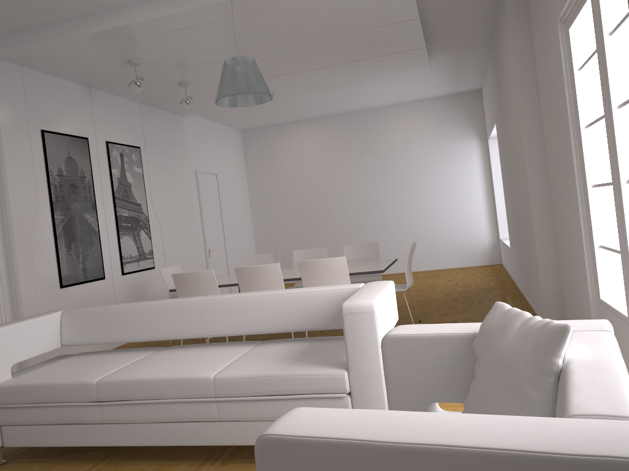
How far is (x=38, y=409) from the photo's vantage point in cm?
328

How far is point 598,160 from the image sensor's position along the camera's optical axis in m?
3.50

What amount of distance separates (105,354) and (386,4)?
160 inches

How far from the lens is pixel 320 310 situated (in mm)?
3447

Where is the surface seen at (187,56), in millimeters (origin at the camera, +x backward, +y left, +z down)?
(-6181, 1447, -1910)

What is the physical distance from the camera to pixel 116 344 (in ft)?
22.6

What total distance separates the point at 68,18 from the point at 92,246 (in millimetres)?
2672

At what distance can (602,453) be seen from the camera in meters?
0.92

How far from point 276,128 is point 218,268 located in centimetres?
353

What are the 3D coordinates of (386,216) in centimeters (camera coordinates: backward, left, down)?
(-1141, -151, -15)

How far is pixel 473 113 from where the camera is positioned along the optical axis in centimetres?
1089

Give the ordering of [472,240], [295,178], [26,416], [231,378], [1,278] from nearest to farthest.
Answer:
[231,378]
[26,416]
[1,278]
[472,240]
[295,178]

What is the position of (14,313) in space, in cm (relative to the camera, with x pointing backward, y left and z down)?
(-554, 305, 91)

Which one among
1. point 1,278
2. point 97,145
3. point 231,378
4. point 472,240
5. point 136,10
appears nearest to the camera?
point 231,378

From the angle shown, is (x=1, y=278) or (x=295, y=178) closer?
(x=1, y=278)

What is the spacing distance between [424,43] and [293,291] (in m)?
4.47

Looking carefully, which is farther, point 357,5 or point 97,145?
point 97,145

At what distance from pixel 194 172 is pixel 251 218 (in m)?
2.64

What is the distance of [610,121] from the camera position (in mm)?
2971

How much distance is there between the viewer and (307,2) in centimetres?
507

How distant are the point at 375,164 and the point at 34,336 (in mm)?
8587

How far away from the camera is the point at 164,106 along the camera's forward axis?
8397mm

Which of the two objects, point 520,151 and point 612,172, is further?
point 520,151
